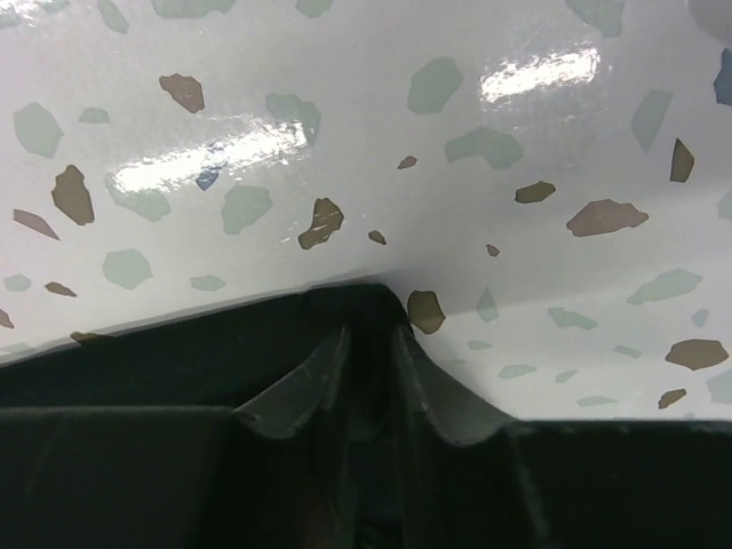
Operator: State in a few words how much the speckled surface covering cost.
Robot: Can't tell from the photo.
Operator: What's the depth of the dark fabric near (137, 378) in this frame (millimetres)?
Robot: 178
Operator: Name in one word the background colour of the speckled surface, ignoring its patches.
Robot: White
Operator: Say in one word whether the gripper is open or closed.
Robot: Closed
Operator: Depth to the spot at (562, 126), please. [millimetres]
Robot: 109
